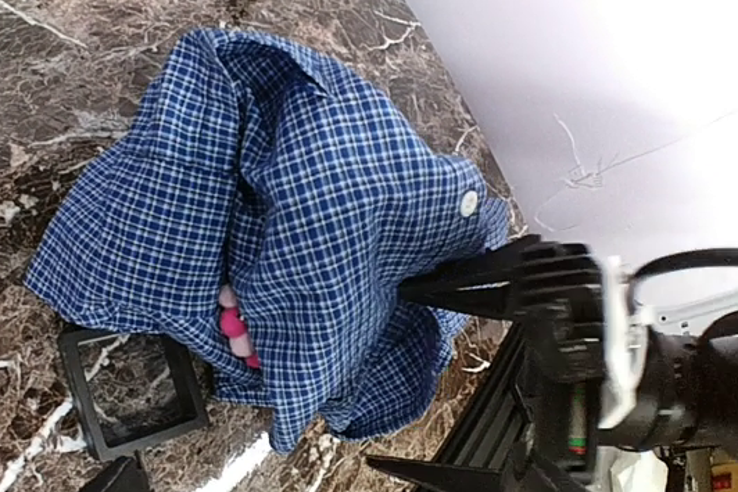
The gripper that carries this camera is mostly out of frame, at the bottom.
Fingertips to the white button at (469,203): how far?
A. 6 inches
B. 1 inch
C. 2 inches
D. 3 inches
A
